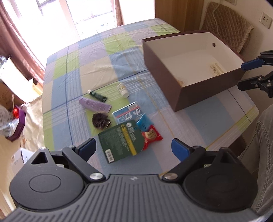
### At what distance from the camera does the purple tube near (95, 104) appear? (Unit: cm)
40.2 centimeters

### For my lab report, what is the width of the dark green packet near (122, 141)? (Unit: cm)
11.0 centimeters

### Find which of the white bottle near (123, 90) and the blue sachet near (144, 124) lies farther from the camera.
the white bottle

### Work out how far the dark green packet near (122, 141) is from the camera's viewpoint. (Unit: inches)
12.5 inches

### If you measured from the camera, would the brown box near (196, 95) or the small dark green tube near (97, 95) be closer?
the brown box

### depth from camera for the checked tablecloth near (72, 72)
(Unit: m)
0.523 meters

